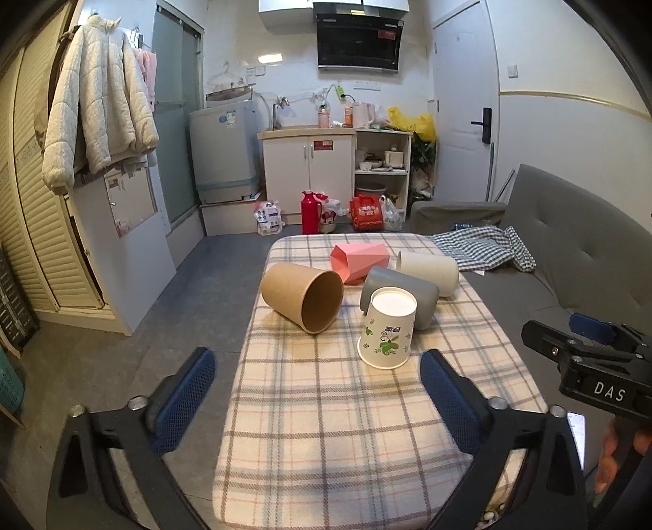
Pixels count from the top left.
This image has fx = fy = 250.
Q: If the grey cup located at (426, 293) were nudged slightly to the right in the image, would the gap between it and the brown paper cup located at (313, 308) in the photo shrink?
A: No
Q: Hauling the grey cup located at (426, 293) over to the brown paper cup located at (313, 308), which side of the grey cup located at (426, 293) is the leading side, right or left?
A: Left
